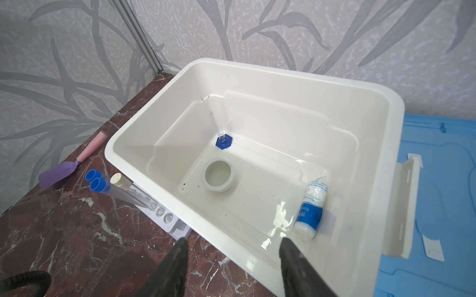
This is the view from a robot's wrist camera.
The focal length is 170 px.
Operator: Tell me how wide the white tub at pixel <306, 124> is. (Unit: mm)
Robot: About 243 mm.
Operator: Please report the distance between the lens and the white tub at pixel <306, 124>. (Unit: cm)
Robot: Approximately 28.4 cm.
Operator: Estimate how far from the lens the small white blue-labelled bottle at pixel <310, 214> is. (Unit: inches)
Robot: Approximately 10.5 in.
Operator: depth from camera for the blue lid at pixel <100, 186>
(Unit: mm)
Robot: It's 219 mm away.
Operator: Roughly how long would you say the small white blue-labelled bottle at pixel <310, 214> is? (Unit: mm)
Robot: It's 104 mm long.
